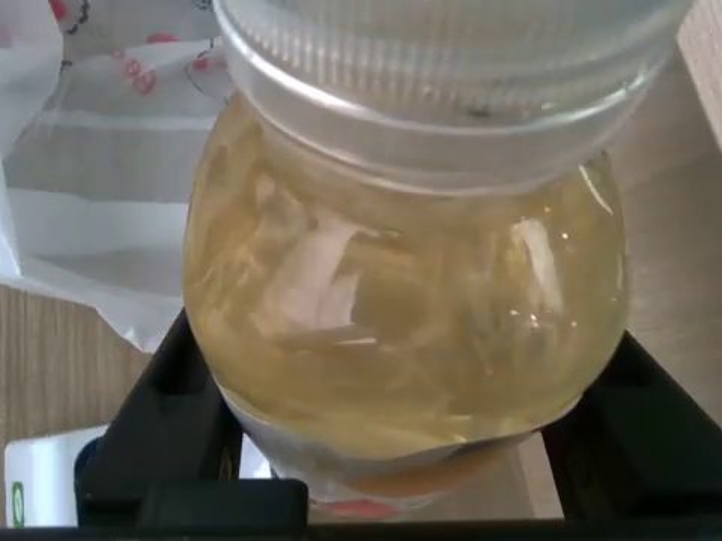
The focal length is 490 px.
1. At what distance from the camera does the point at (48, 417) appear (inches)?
About 8.8in.
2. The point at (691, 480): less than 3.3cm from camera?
No.
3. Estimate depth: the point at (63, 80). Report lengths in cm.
About 26.5cm.
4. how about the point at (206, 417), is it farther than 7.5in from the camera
No.
